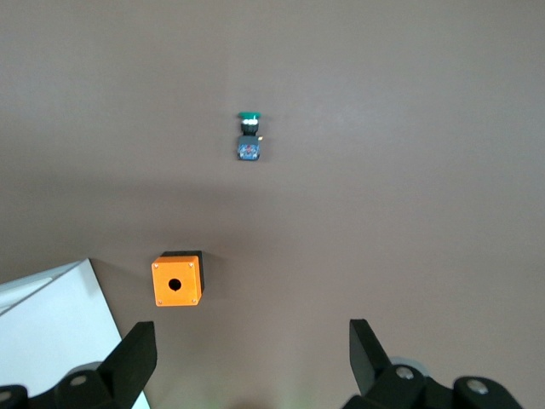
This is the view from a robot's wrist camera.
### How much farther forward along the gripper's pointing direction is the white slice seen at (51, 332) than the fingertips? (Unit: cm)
Looks like 28.8 centimetres.

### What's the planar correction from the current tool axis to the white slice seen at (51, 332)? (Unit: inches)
The gripper should go 12.0 inches to the left and 6.1 inches down.

